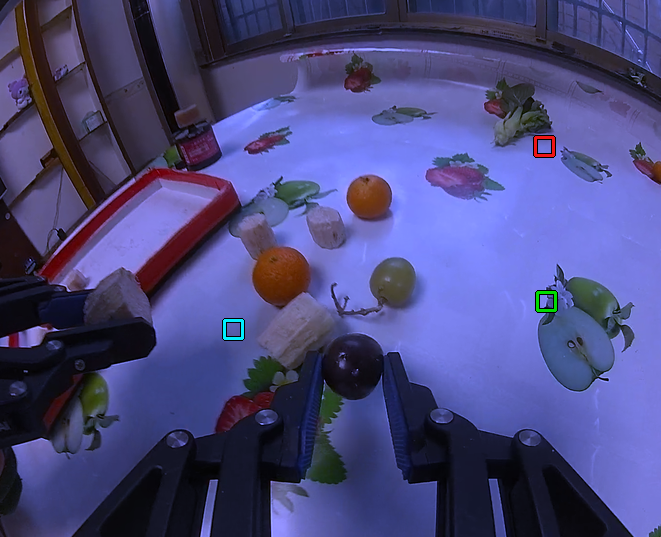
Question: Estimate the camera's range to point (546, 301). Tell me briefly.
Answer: About 15.2 centimetres.

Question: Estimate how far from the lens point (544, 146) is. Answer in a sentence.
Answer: Its depth is about 28.9 centimetres.

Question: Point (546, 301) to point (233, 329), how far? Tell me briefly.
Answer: Just about 20.2 centimetres.

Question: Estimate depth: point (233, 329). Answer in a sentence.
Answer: It's 18.2 centimetres away.

